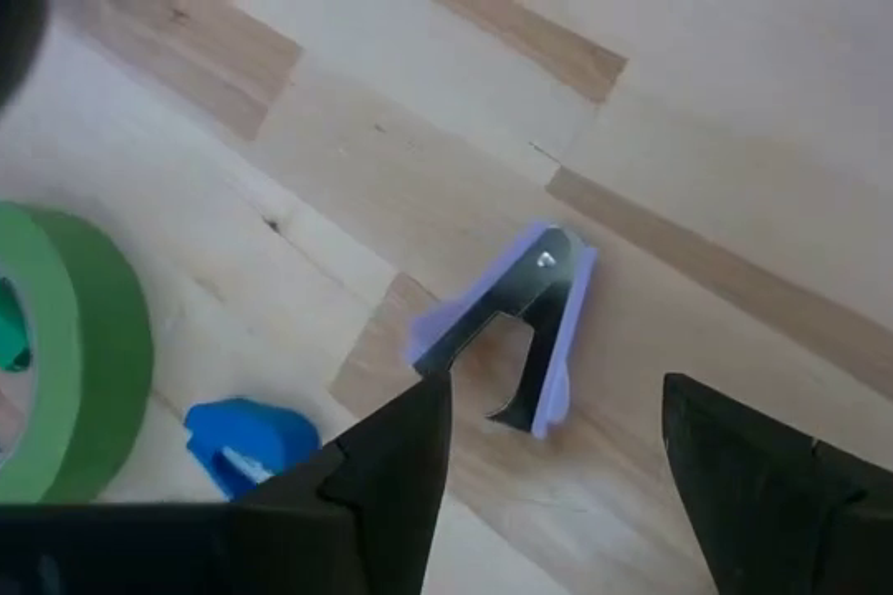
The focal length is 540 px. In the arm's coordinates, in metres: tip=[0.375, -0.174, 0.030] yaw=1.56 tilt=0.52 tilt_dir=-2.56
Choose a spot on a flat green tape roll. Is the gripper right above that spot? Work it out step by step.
Flat green tape roll: pixel (62, 372)
Going straight down, the gripper lands at: (594, 382)
Error right in the picture: about -0.166 m
Error up in the picture: about 0.001 m
Picture right, in the arm's axes = (cos(yaw), sin(yaw)) = (cos(1.56), sin(1.56)) = (0.011, 1.000)
Picture up, in the arm's axes = (-sin(yaw), cos(yaw)) = (-1.000, 0.011)
Move = error right * picture right + error up * picture up = -0.166 * (0.011, 1.000) + 0.001 * (-1.000, 0.011) = (-0.003, -0.166) m
Target = tip + move = (0.375, -0.174) + (-0.003, -0.166) = (0.372, -0.340) m
Distance to move = sqrt((-0.003)^2 + (-0.166)^2) = 0.166 m
Lined up (within 0.02 m)? 0.166 >= 0.02, so no
